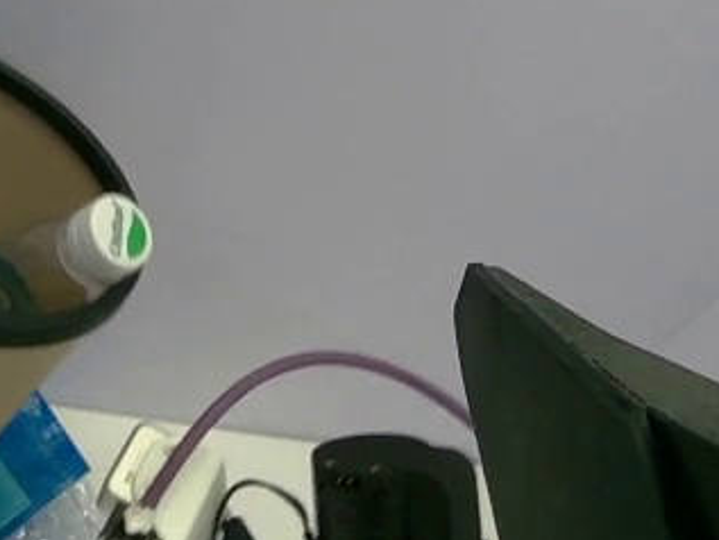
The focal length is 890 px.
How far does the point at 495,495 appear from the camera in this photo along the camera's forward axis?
5.22 inches

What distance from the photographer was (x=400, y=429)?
0.864 metres

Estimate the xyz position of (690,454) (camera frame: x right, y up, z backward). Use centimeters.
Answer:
(2.7, -1.5, -7.8)

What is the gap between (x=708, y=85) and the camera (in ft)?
2.206

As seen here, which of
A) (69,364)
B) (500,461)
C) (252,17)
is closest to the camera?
(500,461)

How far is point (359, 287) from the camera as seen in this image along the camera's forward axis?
679 millimetres

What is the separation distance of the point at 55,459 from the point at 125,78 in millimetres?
233

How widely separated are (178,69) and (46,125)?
84mm

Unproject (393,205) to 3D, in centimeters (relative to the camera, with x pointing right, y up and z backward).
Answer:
(2.2, 4.6, -62.8)

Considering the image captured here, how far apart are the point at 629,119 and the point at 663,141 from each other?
0.052 meters

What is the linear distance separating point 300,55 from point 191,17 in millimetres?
73

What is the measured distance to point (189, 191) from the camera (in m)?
0.543

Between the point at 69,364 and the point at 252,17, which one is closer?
the point at 252,17

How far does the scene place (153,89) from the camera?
0.479 metres

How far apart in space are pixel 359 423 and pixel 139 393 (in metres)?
0.231

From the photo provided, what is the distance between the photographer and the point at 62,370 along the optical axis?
2.015 ft

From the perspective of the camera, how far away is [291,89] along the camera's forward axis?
0.518 meters

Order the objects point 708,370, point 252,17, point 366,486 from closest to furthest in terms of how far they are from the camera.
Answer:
point 366,486, point 252,17, point 708,370

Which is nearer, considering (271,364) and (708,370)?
(271,364)

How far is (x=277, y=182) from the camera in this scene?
567 mm

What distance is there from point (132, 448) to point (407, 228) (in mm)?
300

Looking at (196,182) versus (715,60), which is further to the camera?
(715,60)

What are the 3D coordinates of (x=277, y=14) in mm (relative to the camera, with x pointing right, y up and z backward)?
(-45, 140, -477)
